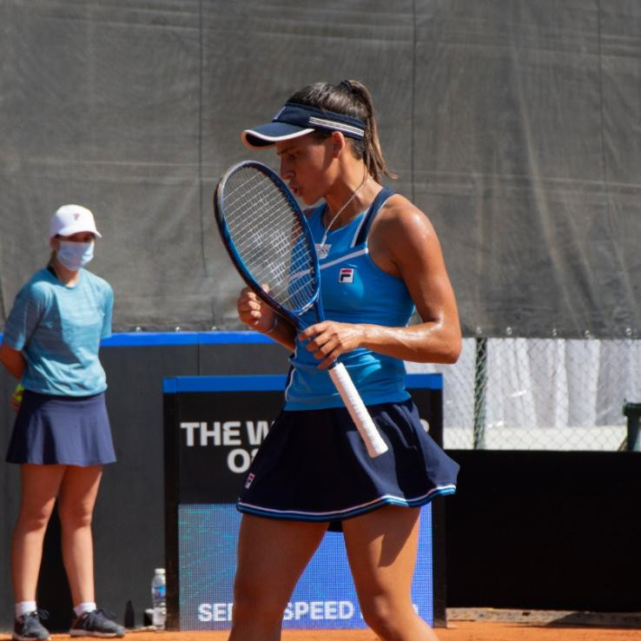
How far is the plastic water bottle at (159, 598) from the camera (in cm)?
1500.0
